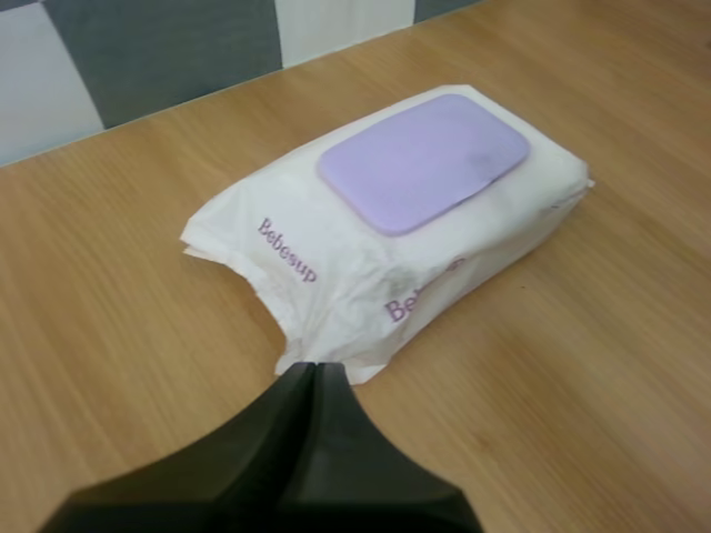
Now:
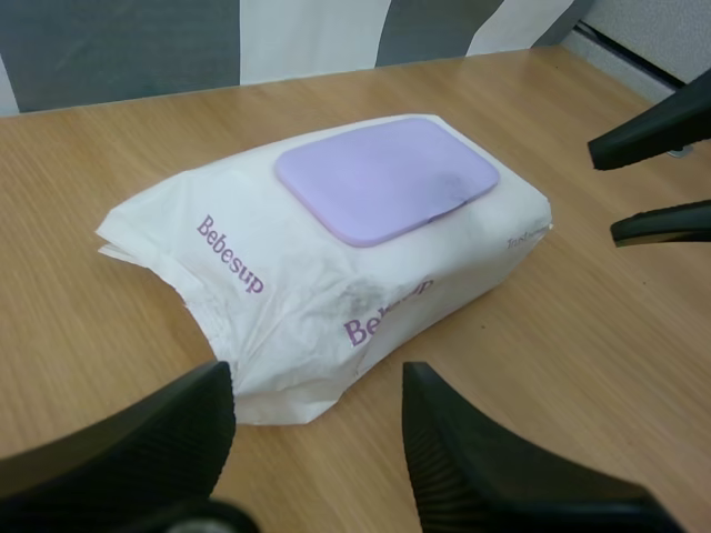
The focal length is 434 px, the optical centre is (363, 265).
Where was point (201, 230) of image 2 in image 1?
[261, 231]
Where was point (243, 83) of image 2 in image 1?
[286, 66]
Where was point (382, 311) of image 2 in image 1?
[417, 291]
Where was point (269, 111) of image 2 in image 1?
[313, 91]
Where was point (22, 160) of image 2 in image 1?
[114, 173]
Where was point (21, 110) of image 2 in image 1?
[105, 127]
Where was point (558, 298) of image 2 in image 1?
[602, 252]
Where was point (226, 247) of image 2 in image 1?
[283, 244]
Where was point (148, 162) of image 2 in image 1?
[212, 160]
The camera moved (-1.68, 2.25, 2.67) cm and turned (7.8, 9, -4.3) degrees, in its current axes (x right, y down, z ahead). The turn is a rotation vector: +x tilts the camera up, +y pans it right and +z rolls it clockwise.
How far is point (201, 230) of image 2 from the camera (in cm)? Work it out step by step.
Same point in image 1: (261, 231)
Lens distortion: small
Corrected for the turn = (261, 231) rotated by (-7.8, -9, 4.3) degrees = (187, 279)
Disparity in y = 279 - 230 = 49 px
Pixels from centre = 279 - 265 = 14 px
Depth = (focal length × move down - pixels from centre × move ahead) / disparity = (434 × 2.25 - 14 × 2.67) / 49 = (976.5 - 37.38) / 49 = 939.12 / 49 = 19.2 cm
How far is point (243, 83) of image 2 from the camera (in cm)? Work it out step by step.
Same point in image 1: (286, 66)
Lens distortion: small
Corrected for the turn = (286, 66) rotated by (-7.8, -9, 4.3) degrees = (232, 120)
Disparity in y = 120 - 83 = 37 px
Pixels from centre = 120 - 265 = -145 px
Depth = (focal length × move down - pixels from centre × move ahead) / disparity = (434 × 2.25 - (-145) × 2.67) / 37 = (976.5 - (-387.15)) / 37 = 1363.65 / 37 = 36.9 cm
